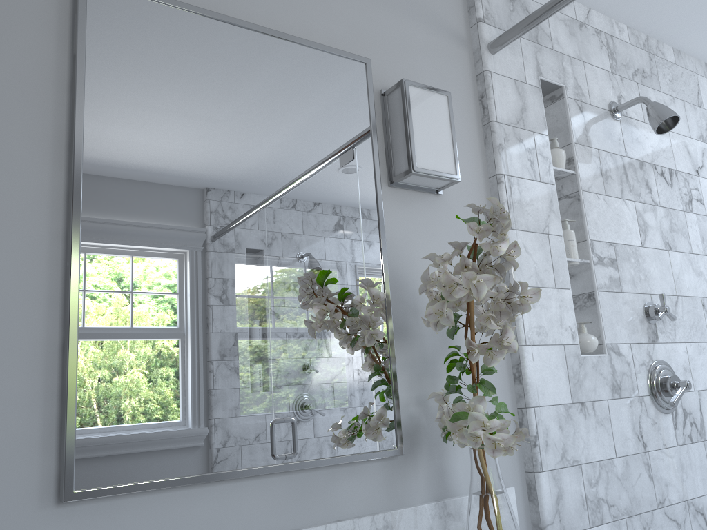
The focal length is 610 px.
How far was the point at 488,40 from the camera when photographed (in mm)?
1840

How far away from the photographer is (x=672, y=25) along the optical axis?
5.37 metres

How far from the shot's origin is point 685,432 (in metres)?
3.95

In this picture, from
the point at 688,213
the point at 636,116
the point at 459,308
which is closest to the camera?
the point at 459,308

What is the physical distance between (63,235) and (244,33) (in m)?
0.61

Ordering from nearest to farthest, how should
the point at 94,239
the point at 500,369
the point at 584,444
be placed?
the point at 94,239, the point at 500,369, the point at 584,444

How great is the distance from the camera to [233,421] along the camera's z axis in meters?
1.17

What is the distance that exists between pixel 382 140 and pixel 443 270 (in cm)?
48

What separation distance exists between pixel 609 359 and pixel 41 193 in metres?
4.12

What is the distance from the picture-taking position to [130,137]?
117 cm

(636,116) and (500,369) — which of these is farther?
(636,116)

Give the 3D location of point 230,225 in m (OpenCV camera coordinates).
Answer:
(-0.25, -0.08, 1.25)

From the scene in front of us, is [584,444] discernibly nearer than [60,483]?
No

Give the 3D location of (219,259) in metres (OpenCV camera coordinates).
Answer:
(-0.27, -0.01, 1.22)

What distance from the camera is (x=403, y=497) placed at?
1370 millimetres

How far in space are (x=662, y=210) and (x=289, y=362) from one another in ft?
14.6

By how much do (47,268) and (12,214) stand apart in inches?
4.3

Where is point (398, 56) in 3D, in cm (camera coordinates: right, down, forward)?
(12, -57, 167)

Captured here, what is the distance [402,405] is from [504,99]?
4.87 metres

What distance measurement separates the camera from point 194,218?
1.21 metres

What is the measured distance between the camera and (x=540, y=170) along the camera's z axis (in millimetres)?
5319

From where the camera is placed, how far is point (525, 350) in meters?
1.63

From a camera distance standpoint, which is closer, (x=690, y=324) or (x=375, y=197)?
(x=375, y=197)
